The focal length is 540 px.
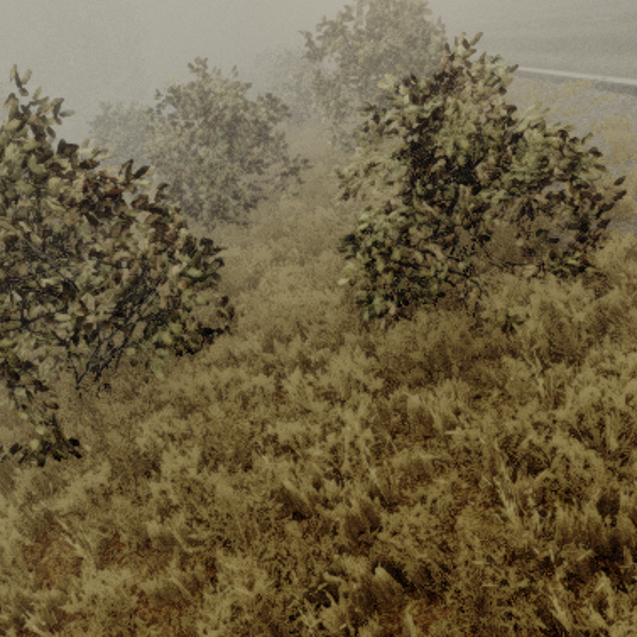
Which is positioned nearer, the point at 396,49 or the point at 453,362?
the point at 453,362

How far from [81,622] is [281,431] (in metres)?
2.00

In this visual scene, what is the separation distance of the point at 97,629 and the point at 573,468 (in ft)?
10.3

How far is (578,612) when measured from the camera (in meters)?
3.21

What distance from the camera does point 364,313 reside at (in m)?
5.38

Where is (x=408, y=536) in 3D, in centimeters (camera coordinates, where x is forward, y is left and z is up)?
(355, -53, -137)

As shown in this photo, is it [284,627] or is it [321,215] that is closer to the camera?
[284,627]

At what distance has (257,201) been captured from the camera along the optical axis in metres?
12.1

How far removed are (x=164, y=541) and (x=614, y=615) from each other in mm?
3002

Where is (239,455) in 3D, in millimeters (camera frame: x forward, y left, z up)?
(4795, 737, -1216)

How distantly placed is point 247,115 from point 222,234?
250cm

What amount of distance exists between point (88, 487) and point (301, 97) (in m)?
19.4

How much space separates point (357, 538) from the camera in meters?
3.96

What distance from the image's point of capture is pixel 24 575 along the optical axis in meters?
4.20

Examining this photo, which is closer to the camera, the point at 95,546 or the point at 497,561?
the point at 497,561

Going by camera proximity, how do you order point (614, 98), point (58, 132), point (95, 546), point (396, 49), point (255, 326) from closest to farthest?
point (95, 546)
point (255, 326)
point (614, 98)
point (396, 49)
point (58, 132)

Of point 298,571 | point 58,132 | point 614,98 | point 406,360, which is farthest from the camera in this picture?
point 58,132

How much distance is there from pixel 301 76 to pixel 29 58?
27.6 meters

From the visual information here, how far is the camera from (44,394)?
722 centimetres

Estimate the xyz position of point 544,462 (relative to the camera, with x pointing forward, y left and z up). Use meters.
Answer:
(4.07, -1.53, -0.99)
